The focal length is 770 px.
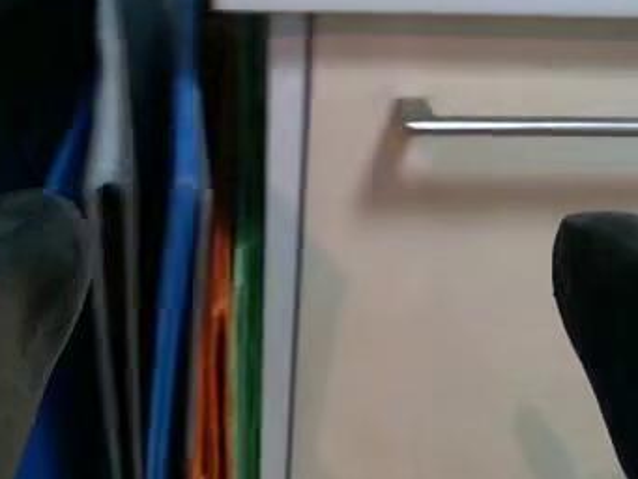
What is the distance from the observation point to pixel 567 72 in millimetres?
394

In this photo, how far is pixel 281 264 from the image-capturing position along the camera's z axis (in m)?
0.451

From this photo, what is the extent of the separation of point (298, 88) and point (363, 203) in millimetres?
82

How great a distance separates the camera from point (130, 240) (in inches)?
11.38

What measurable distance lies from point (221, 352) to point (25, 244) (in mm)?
365

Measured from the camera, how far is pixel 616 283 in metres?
0.092

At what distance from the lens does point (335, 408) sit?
0.532 meters

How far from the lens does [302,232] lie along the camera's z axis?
440mm

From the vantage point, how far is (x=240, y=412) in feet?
1.643

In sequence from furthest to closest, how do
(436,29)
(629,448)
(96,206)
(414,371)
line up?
(414,371) > (436,29) > (96,206) > (629,448)

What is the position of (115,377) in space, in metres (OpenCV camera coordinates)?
(-0.090, 0.061, 0.335)

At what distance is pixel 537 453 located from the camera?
580mm

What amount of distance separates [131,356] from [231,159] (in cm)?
13.8

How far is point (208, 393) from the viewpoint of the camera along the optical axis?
45.5 cm

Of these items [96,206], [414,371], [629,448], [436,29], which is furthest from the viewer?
[414,371]

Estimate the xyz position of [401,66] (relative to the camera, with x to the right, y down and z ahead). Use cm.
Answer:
(4.1, -8.8, 38.3)

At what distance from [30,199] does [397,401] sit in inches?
18.24

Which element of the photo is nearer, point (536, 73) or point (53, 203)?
point (53, 203)

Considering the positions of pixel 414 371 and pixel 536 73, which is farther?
pixel 414 371

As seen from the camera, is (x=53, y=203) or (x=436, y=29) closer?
(x=53, y=203)

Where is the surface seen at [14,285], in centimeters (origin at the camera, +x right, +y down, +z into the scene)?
(-3.2, 0.5, 7.8)

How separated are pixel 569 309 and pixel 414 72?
297mm

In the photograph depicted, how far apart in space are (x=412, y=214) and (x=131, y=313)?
189 millimetres
